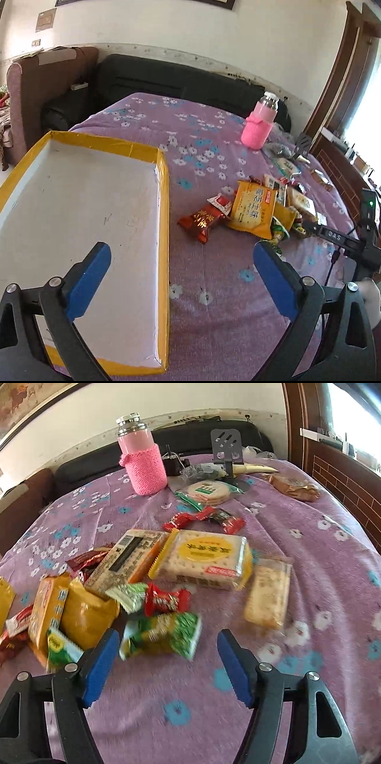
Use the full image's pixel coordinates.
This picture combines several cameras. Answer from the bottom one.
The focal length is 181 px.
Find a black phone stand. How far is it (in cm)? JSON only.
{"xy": [227, 450], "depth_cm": 25.7}
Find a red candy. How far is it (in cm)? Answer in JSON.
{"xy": [165, 602], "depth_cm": 15.9}
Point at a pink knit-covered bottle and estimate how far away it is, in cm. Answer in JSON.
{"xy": [144, 466], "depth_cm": 29.6}
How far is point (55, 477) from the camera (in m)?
1.214
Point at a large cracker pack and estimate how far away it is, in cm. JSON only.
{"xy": [204, 559], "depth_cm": 17.6}
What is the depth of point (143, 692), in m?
0.128
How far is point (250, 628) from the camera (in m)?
0.140
